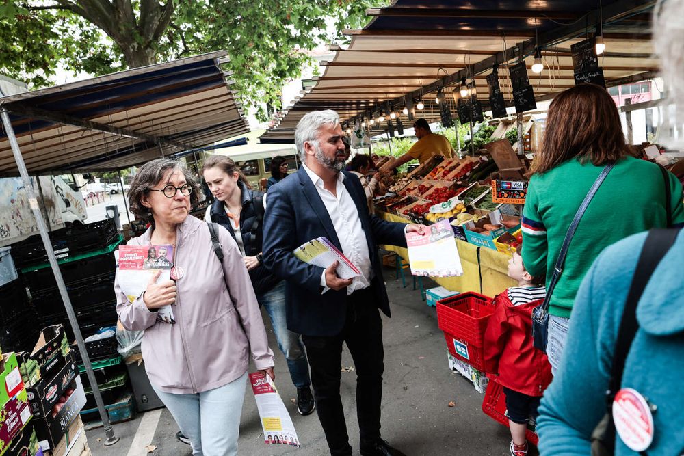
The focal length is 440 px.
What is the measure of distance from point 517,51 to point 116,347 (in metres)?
5.44

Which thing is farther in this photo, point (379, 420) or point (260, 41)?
point (260, 41)

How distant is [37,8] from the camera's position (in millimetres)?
8898

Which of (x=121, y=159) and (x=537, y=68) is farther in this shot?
(x=121, y=159)

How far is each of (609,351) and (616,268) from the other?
0.15 metres

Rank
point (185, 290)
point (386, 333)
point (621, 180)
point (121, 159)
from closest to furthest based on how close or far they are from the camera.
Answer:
point (621, 180), point (185, 290), point (386, 333), point (121, 159)

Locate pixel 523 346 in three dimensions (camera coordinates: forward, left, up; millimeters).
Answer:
(2457, -1018, -663)

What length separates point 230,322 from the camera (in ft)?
7.22

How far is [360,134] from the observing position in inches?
429

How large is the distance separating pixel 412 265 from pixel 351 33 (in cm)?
256

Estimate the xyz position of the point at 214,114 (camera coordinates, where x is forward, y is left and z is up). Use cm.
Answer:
(857, 249, 222)

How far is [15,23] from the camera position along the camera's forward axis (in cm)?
1035

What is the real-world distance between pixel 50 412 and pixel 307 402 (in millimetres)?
1824

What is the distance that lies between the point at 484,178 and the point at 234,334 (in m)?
4.34

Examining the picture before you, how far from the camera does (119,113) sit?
5488 millimetres

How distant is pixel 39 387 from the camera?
94.3 inches

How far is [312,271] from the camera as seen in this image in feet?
7.43

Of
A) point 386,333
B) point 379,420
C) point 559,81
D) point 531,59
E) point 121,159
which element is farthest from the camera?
point 121,159

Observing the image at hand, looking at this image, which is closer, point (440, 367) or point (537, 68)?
point (440, 367)

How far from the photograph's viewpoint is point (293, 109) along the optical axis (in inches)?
376

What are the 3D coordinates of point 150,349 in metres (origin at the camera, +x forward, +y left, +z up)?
(2.16, 0.94, -0.60)

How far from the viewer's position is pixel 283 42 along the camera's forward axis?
1081cm

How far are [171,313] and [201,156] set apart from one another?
67.0 ft
